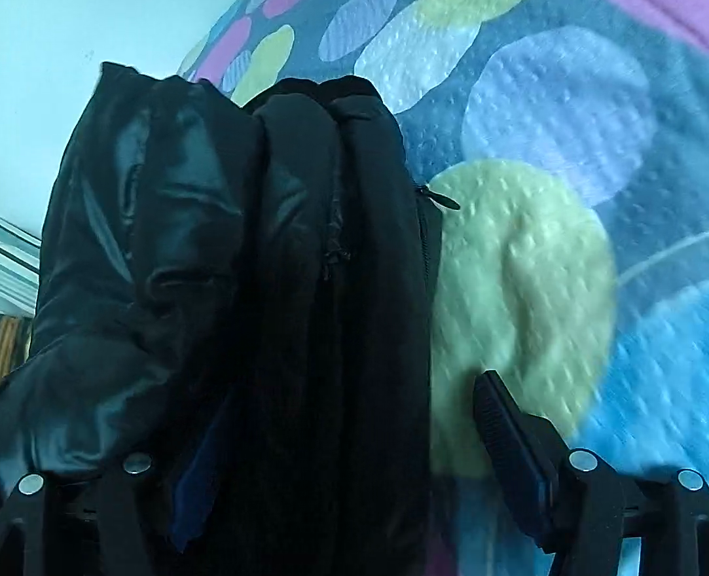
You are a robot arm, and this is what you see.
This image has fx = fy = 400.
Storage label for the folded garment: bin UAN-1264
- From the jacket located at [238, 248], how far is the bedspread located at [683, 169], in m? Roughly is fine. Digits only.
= 0.12
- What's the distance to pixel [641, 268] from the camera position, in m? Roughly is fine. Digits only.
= 0.08
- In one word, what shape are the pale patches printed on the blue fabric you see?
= Oval
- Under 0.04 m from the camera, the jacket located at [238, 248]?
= no
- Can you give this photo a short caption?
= Dark clothing on a patterned bedspread
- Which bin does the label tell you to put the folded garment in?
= Bin UAN-1264
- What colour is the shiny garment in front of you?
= The shiny garment is black.
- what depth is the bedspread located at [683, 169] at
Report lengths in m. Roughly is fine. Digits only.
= 0.08
